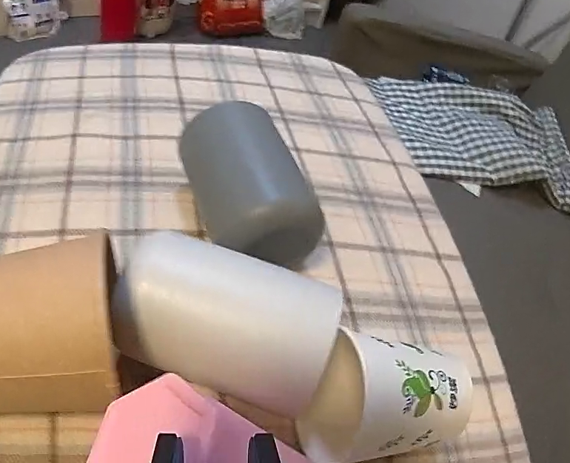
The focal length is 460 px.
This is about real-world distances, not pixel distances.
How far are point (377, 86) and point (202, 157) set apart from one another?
718mm

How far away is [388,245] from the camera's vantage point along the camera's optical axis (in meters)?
0.34

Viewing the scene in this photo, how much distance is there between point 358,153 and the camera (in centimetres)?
40.9

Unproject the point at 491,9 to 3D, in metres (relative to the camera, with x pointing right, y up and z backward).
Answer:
(0.707, 0.776, -1.293)

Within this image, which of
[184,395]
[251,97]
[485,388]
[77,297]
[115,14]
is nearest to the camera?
[184,395]

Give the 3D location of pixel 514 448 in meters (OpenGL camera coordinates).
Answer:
(0.163, -0.135, -0.257)

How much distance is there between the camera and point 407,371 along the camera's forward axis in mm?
200

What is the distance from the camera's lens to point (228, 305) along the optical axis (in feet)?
0.64

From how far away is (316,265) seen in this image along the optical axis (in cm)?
31.0

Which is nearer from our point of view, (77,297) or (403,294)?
(77,297)

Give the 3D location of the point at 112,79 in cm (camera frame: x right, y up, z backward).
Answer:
(-15.7, 15.4, -40.3)

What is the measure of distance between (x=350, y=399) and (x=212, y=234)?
123 mm

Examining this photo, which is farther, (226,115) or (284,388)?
(226,115)

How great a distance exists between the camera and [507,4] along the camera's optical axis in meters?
1.22

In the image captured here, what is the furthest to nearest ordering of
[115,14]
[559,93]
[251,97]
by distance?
[115,14] > [559,93] > [251,97]

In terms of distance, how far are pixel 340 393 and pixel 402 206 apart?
0.22 m

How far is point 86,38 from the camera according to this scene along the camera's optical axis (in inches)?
56.96

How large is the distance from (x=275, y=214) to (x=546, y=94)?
1.03 m

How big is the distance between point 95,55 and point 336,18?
182.3 cm

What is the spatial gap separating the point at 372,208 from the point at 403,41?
737mm

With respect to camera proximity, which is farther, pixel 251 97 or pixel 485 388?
pixel 251 97

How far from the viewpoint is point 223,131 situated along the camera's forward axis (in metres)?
0.28

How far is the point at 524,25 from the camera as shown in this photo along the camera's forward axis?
44.59 inches
